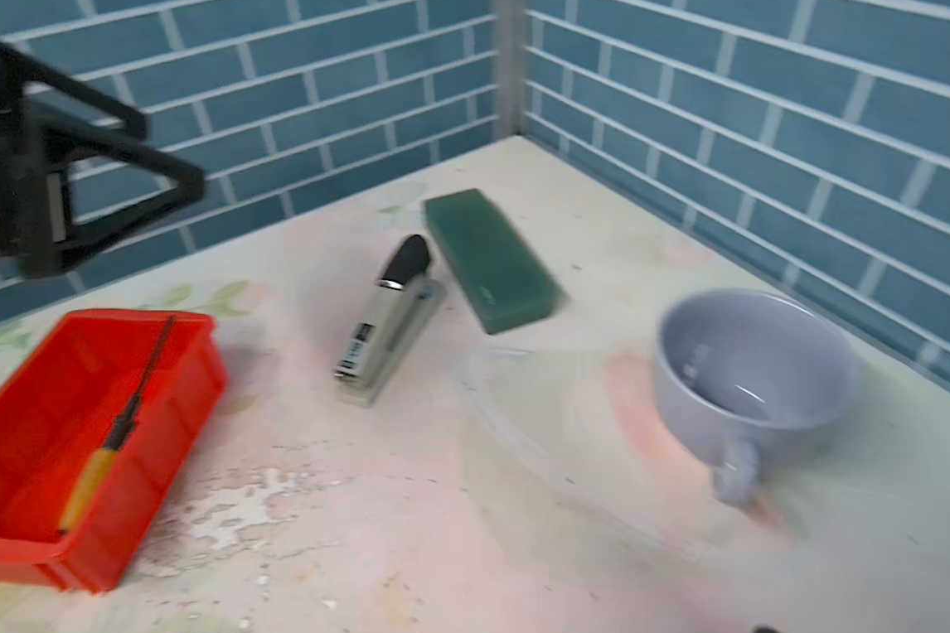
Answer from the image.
<question>If the lavender cup were pushed directly toward the centre of the photo, which way would it move in the image, left or right?
[a] right [b] left</question>
<answer>b</answer>
<question>To move the lavender cup toward the frame edge it is already nearest, should the wrist yaw right or left?
[a] right [b] left</question>
<answer>b</answer>
